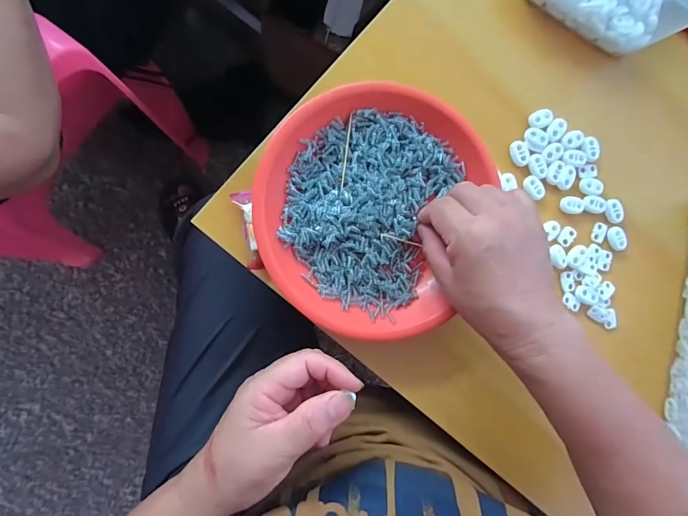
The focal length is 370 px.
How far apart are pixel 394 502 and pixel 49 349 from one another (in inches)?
31.62

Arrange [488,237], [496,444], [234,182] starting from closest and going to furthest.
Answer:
[488,237]
[234,182]
[496,444]

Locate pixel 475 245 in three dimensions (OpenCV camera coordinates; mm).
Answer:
(84, -8, 238)

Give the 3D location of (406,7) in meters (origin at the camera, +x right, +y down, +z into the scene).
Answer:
(0.054, -0.217, 0.323)

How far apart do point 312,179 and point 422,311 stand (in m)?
0.138

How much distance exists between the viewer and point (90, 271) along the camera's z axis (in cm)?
77.0

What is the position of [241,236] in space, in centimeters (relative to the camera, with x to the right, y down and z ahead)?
(-7.9, -1.7, 28.8)

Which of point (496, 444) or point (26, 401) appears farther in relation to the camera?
point (26, 401)

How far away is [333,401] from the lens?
241 mm

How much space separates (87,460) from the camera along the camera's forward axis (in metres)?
0.772

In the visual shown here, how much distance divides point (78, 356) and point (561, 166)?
0.901 metres

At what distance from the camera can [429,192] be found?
1.025 ft

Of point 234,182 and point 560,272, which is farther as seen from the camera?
point 560,272

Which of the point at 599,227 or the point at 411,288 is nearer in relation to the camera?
the point at 411,288

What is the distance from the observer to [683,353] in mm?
344

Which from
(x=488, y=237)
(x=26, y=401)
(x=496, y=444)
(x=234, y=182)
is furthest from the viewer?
(x=26, y=401)

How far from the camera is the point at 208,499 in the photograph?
227 millimetres

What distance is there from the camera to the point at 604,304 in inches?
13.51

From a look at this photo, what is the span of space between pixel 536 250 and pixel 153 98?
1.759ft

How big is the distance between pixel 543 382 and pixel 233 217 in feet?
0.800

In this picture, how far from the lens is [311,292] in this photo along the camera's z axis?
287mm

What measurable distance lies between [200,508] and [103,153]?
76.2 cm

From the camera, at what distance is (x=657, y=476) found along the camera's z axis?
221 millimetres
